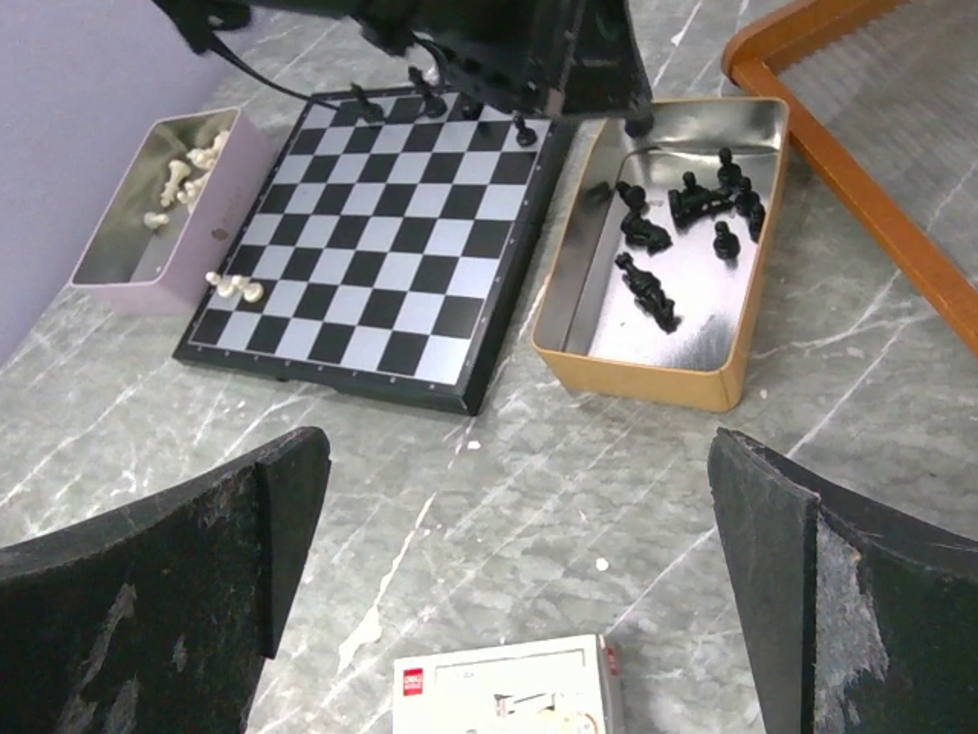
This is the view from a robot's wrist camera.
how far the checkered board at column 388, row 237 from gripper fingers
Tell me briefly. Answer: 39.2 cm in a straight line.
